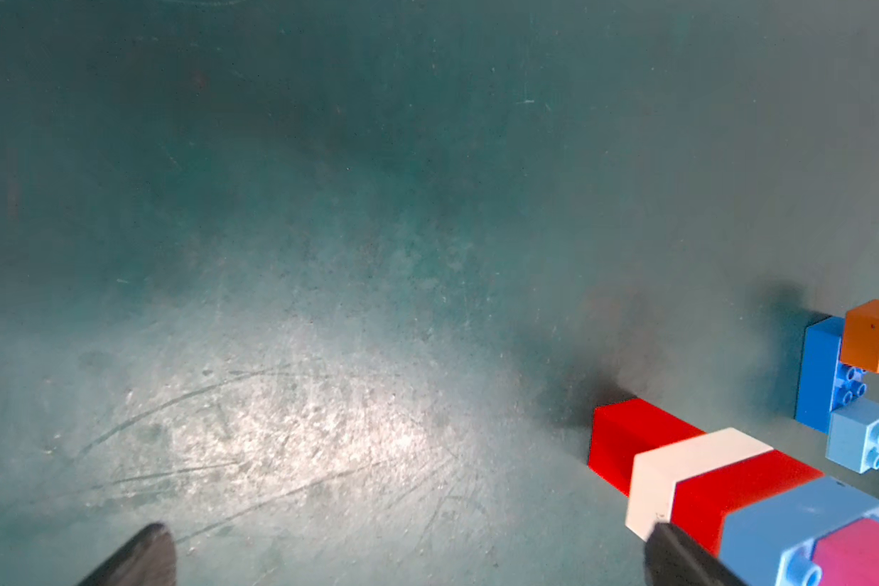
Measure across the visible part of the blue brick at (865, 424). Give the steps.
Real size: about 4.2 cm
Edge pixels: (857, 471), (870, 400)
Size in the image = sqrt((870 - 857)^2 + (471 - 400)^2) = 72 px
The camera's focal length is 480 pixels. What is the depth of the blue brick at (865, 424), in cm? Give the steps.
Distance = focal length * real size / size in the image = 480 * 4.2 / 72 = 28.0 cm
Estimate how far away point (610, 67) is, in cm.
19.7
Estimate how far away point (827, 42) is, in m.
0.252
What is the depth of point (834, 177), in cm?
27.9
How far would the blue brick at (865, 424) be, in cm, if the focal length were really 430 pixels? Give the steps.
Distance = focal length * real size / size in the image = 430 * 4.2 / 72 = 25.1 cm
